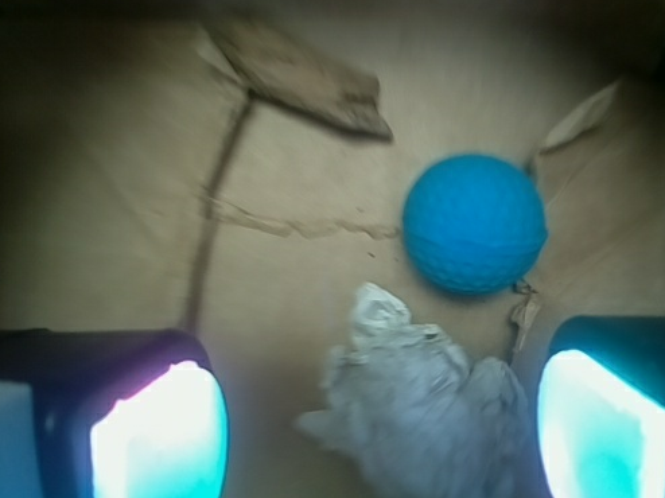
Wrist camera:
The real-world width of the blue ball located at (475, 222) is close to 0.037 m.
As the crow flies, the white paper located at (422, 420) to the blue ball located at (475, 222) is 0.048 m.
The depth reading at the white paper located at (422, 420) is 0.098 m.
